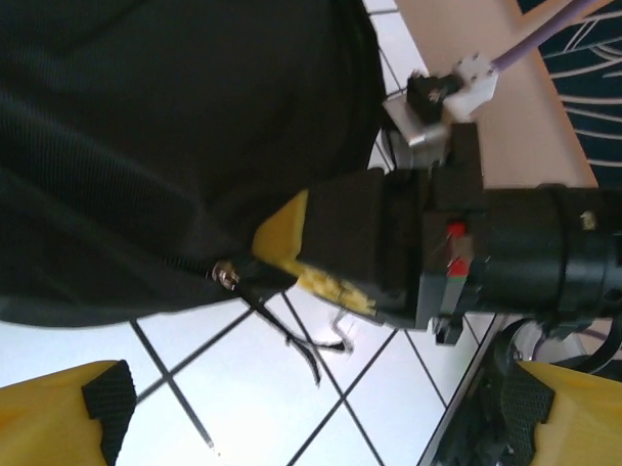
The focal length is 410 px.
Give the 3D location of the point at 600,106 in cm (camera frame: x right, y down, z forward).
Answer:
(37.6, -16.4, 52.1)

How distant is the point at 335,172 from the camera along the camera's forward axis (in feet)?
0.99

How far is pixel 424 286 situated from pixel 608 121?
0.54 meters

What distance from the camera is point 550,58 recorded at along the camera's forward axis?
53.0 cm

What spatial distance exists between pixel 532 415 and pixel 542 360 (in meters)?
0.56

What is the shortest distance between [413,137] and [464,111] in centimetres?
2.8

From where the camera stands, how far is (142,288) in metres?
0.16

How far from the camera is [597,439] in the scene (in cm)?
6.5

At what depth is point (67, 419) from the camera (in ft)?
0.23

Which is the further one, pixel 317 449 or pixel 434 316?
pixel 317 449

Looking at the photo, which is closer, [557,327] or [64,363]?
[557,327]

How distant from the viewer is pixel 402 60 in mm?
514

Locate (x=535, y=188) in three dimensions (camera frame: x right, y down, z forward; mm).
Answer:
(94, -19, 168)

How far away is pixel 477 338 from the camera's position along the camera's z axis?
461 millimetres

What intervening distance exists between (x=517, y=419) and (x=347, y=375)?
24.4 centimetres

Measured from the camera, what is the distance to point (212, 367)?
0.825ft

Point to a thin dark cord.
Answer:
[302,350]

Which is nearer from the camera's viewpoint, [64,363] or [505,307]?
[505,307]
